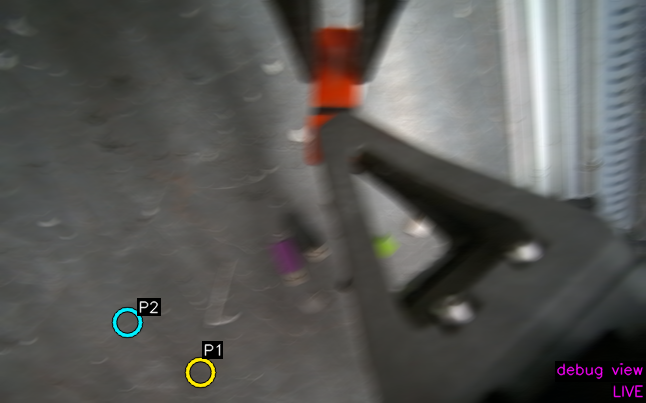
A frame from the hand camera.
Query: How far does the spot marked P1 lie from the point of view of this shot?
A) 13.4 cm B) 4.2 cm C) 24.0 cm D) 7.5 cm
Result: C) 24.0 cm
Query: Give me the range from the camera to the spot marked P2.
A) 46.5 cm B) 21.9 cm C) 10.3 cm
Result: B) 21.9 cm
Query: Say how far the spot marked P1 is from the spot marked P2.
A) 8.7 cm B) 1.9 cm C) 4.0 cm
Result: A) 8.7 cm
